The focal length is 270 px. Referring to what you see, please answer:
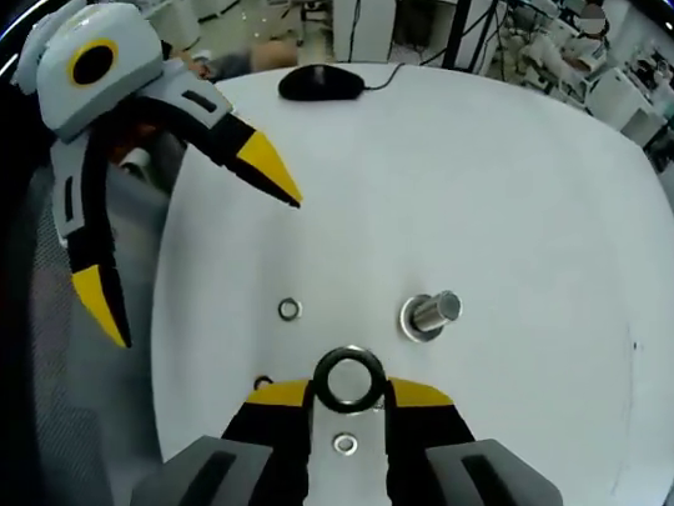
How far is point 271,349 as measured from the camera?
7.68 inches

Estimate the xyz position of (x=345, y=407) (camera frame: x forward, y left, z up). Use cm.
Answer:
(11.9, -0.4, -7.9)

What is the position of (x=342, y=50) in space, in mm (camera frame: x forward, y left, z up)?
(1447, -37, 1411)

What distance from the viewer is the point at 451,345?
0.630ft

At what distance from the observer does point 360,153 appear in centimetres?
26.5

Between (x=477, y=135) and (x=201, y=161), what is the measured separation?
0.339m

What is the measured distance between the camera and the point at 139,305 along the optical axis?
21.5cm

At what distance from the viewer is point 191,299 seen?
0.211 meters

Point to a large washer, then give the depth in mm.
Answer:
[348,379], 185 mm

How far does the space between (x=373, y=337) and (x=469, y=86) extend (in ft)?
1.319

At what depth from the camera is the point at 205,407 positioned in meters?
0.175

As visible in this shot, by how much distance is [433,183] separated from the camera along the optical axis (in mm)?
250

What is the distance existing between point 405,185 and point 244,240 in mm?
161

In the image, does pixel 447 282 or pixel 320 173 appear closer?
pixel 447 282

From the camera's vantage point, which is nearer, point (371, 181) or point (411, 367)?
point (411, 367)

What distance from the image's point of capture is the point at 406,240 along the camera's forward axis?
0.227 m

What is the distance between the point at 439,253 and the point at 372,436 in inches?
6.48

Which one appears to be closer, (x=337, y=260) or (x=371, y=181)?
(x=337, y=260)
